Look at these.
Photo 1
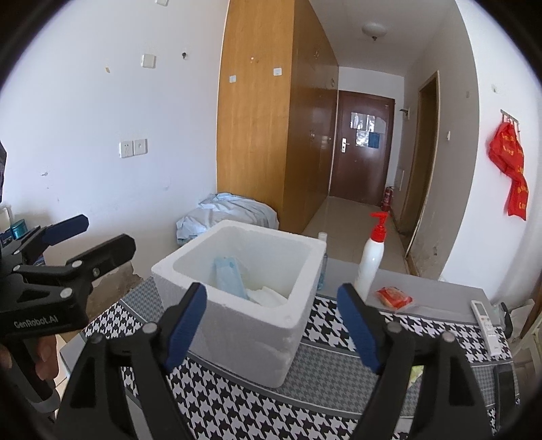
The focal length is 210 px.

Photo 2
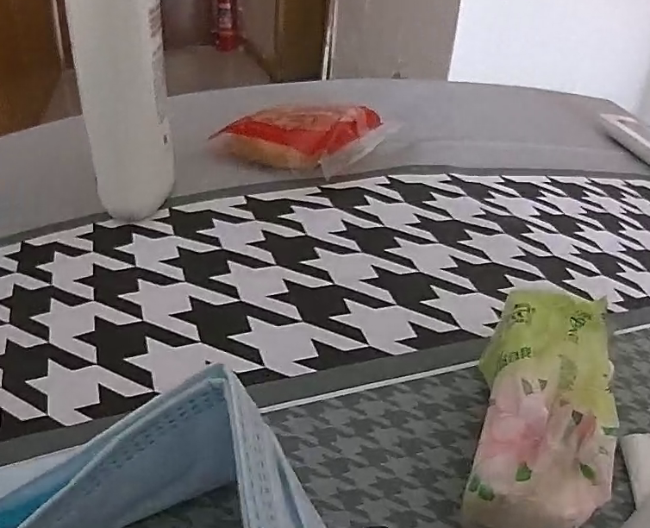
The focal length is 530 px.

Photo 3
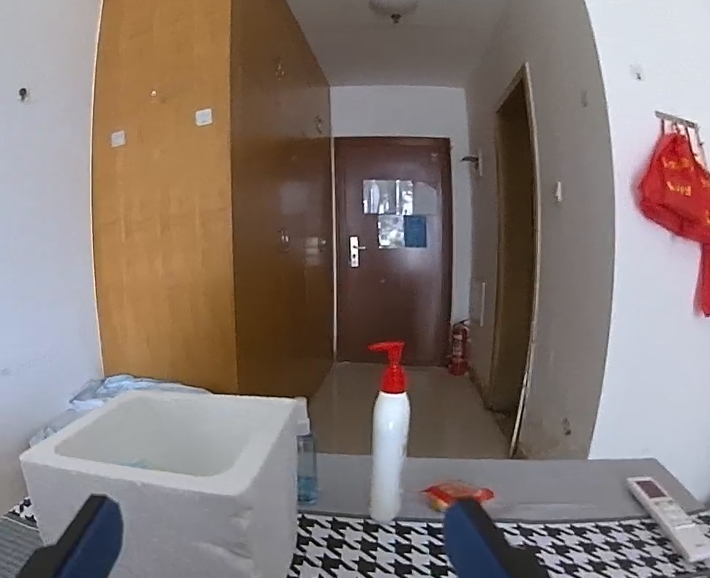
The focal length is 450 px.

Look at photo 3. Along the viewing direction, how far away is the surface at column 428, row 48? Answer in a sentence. That's 2951 mm.
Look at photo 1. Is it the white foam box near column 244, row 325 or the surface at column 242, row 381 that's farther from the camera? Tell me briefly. The surface at column 242, row 381, by depth.
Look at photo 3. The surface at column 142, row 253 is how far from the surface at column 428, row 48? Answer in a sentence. My estimate is 2571 mm.
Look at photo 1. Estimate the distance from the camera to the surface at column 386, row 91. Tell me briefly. About 2549 mm from the camera.
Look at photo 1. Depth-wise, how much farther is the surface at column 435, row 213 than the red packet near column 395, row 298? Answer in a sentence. The surface at column 435, row 213 is farther by 968 mm.
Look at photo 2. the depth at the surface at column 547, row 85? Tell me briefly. 1318 mm from the camera.
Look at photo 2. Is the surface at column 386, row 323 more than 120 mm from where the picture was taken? Yes
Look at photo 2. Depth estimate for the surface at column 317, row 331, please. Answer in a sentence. The camera is 178 mm from the surface at column 317, row 331.
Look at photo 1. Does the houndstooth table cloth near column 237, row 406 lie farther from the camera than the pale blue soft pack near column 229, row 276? No
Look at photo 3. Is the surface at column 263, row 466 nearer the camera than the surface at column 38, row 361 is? Yes
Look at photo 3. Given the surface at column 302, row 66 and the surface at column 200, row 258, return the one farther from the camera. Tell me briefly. The surface at column 302, row 66, by depth.
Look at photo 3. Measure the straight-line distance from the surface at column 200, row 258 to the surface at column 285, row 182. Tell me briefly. 880 mm or so.
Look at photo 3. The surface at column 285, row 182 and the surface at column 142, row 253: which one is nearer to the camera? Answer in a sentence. The surface at column 142, row 253 is closer to the camera.
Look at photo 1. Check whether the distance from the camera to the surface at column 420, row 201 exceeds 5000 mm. No
